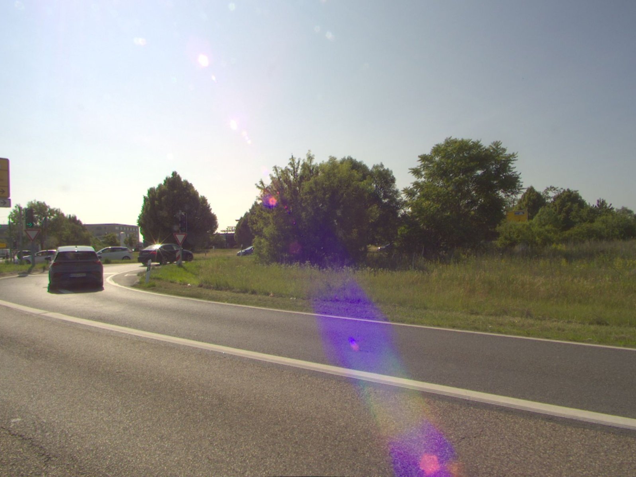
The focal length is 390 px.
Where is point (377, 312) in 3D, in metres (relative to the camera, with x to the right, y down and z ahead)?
(1.44, 1.73, 9.51)

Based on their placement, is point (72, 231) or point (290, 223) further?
point (72, 231)

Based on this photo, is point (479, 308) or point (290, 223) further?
point (290, 223)

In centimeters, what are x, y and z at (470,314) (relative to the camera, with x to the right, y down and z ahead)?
(361, 173, 936)

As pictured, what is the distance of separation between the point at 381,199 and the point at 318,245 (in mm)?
9018

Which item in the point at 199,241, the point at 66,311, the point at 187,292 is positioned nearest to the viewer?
the point at 66,311

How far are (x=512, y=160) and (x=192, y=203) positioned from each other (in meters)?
35.1

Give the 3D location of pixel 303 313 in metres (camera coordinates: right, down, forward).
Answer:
(-0.34, 1.67, 8.95)

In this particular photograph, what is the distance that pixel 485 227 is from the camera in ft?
98.5

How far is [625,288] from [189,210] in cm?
4434

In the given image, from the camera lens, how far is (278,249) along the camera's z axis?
2437 centimetres

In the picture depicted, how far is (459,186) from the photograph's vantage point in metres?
29.0

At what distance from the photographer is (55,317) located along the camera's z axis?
819 centimetres

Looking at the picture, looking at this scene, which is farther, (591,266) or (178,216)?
(178,216)

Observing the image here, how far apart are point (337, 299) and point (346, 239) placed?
1609 cm

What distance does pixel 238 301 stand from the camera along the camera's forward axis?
10.9 metres

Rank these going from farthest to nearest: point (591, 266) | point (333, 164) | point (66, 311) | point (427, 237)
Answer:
point (427, 237) → point (333, 164) → point (591, 266) → point (66, 311)

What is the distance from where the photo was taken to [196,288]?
1432cm

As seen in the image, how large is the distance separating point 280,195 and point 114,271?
10.5 metres

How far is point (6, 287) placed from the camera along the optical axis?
46.7ft

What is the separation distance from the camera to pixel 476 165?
29.6 meters

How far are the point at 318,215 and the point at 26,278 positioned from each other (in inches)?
603

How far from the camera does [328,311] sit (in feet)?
31.0
